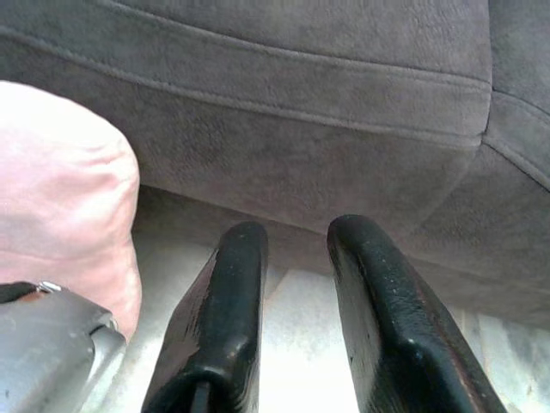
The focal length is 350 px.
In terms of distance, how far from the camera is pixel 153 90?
0.214 metres

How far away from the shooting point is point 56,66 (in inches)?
8.10

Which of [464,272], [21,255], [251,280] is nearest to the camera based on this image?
[251,280]

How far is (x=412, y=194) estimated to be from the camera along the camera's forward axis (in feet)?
0.875

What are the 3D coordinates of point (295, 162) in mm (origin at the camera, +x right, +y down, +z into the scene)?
(16, -26, 250)

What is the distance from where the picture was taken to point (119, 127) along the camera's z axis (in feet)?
0.769

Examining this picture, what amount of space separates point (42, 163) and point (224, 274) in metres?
0.195

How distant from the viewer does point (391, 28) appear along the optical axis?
0.212m

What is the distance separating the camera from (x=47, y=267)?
0.795 ft

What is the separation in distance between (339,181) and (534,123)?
138 millimetres

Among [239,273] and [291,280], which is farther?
[291,280]

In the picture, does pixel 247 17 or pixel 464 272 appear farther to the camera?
pixel 464 272

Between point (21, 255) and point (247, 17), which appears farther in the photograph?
point (21, 255)

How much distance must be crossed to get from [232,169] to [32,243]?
0.142m

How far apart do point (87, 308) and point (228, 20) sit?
0.192 m

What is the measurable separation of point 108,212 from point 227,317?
0.731ft

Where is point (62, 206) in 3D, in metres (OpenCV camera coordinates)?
(-0.137, 0.006, 0.225)

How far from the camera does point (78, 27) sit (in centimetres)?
19.3

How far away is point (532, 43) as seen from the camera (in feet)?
0.811

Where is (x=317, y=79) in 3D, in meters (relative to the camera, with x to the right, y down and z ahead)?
(0.027, -0.072, 0.211)

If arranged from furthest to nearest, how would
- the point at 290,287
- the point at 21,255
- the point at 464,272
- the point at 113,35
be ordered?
the point at 290,287 → the point at 464,272 → the point at 21,255 → the point at 113,35

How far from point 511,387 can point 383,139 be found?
0.595 metres

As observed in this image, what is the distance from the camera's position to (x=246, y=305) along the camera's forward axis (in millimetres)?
61
